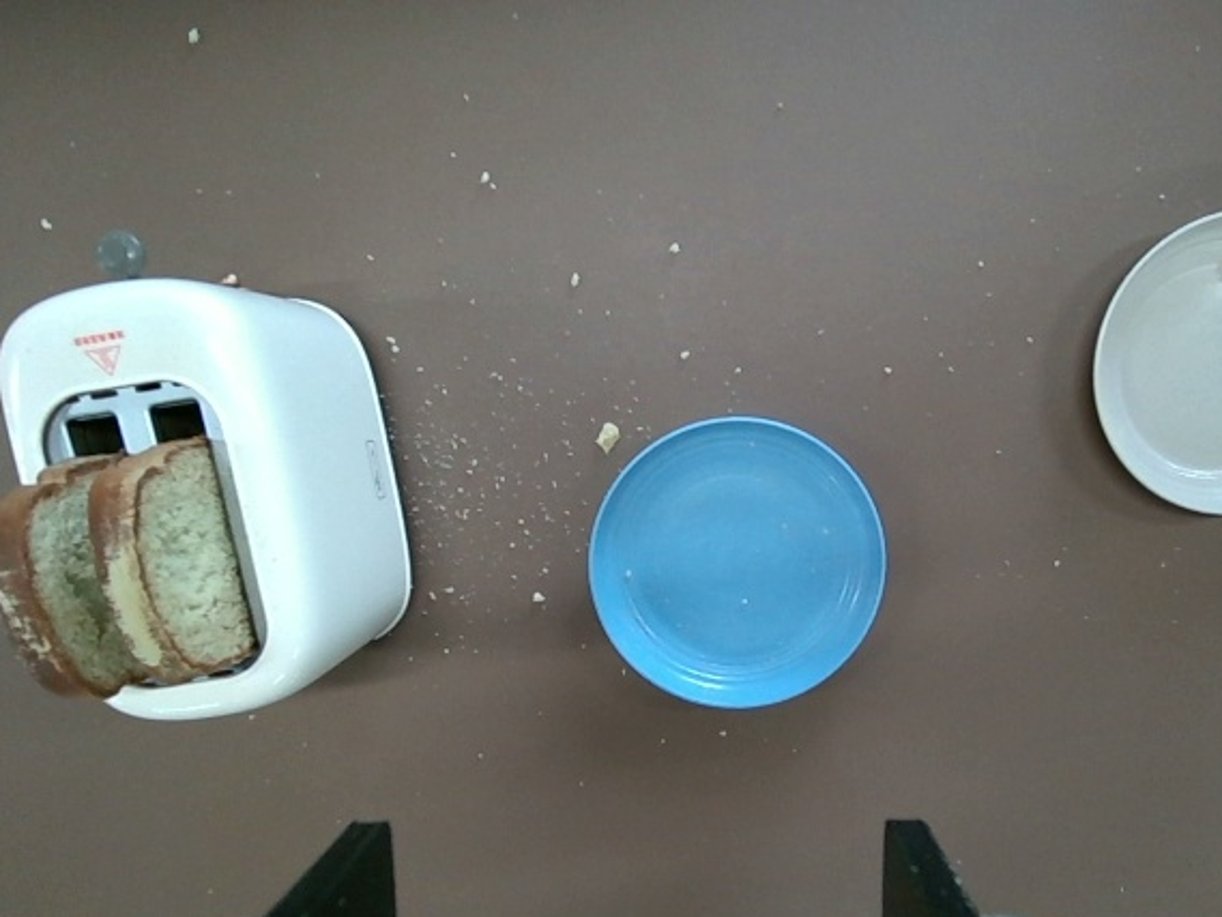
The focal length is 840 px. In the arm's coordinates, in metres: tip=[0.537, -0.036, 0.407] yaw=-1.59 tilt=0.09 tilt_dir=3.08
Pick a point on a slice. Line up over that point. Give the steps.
Slice: pixel (159, 525)
Spot straight below the gripper: (681, 509)
Gap right in the image ≈ -0.224 m
Gap up in the image ≈ 0.031 m
Image right, in the arm's axes = (cos(yaw), sin(yaw)) = (cos(-1.59), sin(-1.59)) = (-0.019, -1.000)
Image up, in the arm's axes = (-sin(yaw), cos(yaw)) = (1.000, -0.019)
Move = gap right × image right + gap up × image up = -0.224 × (-0.019, -1.000) + 0.031 × (1.000, -0.019) = (0.035, 0.223) m
Target = tip + move = (0.537, -0.036) + (0.035, 0.223) = (0.572, 0.187) m
Length of the move = √(0.035² + 0.223²) = 0.226 m
Lined up before moving (within 0.02 m)? 0.226 ≥ 0.02, so no
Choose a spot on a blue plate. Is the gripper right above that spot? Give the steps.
Blue plate: pixel (737, 563)
Spot straight below the gripper: (681, 509)
Gap right in the image ≈ 0.038 m
Gap up in the image ≈ -0.039 m
Image right, in the arm's axes = (cos(yaw), sin(yaw)) = (cos(-1.59), sin(-1.59)) = (-0.019, -1.000)
Image up, in the arm's axes = (-sin(yaw), cos(yaw)) = (1.000, -0.019)
Move = gap right × image right + gap up × image up = 0.038 × (-0.019, -1.000) + (-0.039) × (1.000, -0.019) = (-0.040, -0.037) m
Target = tip + move = (0.537, -0.036) + (-0.040, -0.037) = (0.497, -0.073) m
Length of the move = √((-0.040)² + (-0.037)²) = 0.054 m
Lined up (within 0.02 m)? 0.054 ≥ 0.02, so no
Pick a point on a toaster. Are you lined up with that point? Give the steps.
Toaster: pixel (132, 366)
Spot straight below the gripper: (681, 509)
Gap right in the image ≈ -0.259 m
Gap up in the image ≈ 0.101 m
Image right, in the arm's axes = (cos(yaw), sin(yaw)) = (cos(-1.59), sin(-1.59)) = (-0.019, -1.000)
Image up, in the arm's axes = (-sin(yaw), cos(yaw)) = (1.000, -0.019)
Move = gap right × image right + gap up × image up = -0.259 × (-0.019, -1.000) + 0.101 × (1.000, -0.019) = (0.106, 0.257) m
Target = tip + move = (0.537, -0.036) + (0.106, 0.257) = (0.643, 0.221) m
Length of the move = √(0.106² + 0.257²) = 0.278 m
Lined up (within 0.02 m)? 0.278 ≥ 0.02, so no
